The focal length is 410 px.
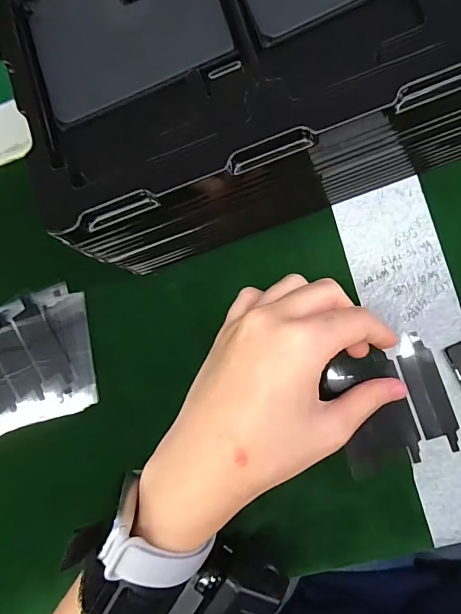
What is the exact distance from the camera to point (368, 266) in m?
0.231

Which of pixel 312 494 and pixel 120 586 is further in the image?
pixel 312 494

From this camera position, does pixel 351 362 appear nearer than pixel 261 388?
No

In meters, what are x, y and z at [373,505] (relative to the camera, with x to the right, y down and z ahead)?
(0.082, 0.114, 0.221)

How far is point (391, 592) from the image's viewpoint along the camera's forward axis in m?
0.342

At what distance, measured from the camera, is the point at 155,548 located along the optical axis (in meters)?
0.181

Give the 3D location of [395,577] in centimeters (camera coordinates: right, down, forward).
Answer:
(15.4, 25.2, 35.7)

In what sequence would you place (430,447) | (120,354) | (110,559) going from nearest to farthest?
(110,559), (430,447), (120,354)

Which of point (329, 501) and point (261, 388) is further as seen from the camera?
point (329, 501)

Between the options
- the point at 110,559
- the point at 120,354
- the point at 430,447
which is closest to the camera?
the point at 110,559

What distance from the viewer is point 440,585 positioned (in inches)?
13.44

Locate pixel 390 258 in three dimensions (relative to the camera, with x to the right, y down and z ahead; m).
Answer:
(0.093, -0.027, 0.228)

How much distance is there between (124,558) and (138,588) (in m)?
0.022

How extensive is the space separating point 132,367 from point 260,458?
0.122m

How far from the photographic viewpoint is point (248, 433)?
0.176 meters

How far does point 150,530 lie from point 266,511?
8.0 cm

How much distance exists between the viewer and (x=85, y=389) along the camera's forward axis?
27.3 centimetres

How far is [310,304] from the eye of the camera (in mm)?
193

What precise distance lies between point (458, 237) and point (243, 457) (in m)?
0.166

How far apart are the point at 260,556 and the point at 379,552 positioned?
68 millimetres

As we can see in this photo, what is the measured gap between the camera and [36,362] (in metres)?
0.283

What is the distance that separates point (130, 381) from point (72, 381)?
3.7 centimetres

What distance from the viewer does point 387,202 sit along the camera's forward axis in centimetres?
23.1
